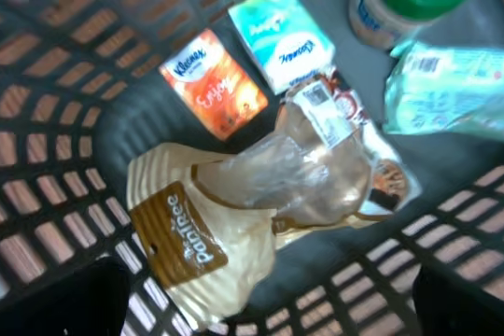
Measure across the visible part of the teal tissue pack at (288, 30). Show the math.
Physical size ≈ 5.6 cm
Endpoints: (250, 55), (310, 16)
Apparent size = √((310 - 250)² + (55 - 16)²) = 72 px
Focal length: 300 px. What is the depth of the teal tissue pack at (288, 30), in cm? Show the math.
Depth = focal length · physical size / apparent size = 300 · 5.6 / 72 = 23.3 cm
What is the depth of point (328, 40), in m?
0.235
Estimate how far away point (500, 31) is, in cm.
25.2
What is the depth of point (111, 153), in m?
0.266
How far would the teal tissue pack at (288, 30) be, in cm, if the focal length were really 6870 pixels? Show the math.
Depth = focal length · physical size / apparent size = 6870 · 5.6 / 72 = 534.3 cm
